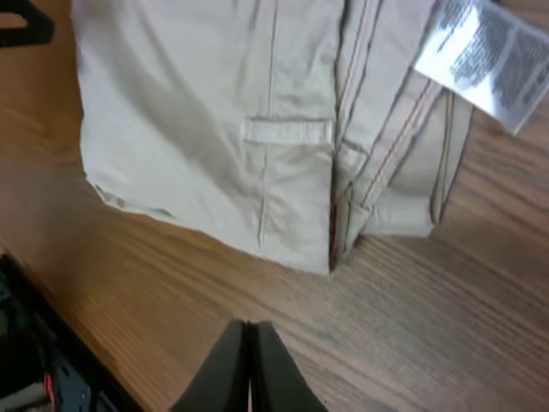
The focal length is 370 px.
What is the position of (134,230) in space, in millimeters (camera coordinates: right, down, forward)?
(-130, 23, 335)

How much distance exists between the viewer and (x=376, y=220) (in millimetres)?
224

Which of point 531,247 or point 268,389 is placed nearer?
point 268,389

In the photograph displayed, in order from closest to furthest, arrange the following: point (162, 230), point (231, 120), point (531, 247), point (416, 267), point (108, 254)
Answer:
point (531, 247) < point (416, 267) < point (231, 120) < point (162, 230) < point (108, 254)

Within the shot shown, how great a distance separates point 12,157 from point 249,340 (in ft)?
1.598

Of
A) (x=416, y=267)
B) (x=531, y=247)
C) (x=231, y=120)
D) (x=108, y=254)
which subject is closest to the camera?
(x=531, y=247)

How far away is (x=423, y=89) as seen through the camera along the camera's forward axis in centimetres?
20.3

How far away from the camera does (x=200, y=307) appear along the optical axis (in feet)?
1.001

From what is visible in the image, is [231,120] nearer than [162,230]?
Yes

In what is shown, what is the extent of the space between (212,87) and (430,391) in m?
0.231

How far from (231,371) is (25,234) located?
48.5 cm

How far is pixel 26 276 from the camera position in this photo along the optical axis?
45.6cm

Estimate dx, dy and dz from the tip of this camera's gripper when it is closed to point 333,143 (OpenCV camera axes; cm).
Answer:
(4.1, -7.1, 12.4)

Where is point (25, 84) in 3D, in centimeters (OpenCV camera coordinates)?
(-28.5, -14.0, 40.2)

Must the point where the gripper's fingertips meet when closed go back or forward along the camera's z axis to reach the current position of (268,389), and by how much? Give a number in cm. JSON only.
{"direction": "back", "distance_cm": 3.4}

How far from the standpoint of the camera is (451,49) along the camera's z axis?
193 millimetres

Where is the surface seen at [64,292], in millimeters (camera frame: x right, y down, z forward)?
(-244, 100, 413)

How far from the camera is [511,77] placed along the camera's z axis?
184 millimetres

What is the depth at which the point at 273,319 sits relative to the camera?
0.270m

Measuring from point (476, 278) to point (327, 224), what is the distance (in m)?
0.082

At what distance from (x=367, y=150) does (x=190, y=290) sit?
18.5 centimetres

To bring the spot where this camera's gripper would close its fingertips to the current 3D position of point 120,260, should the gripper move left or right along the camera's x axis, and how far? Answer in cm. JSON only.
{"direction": "left", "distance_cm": 14.3}

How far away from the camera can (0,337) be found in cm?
39.3

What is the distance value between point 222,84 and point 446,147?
0.141 metres

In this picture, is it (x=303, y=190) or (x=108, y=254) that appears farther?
(x=108, y=254)

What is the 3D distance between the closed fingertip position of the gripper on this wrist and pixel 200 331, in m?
0.232

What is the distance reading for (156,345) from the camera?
0.340 metres
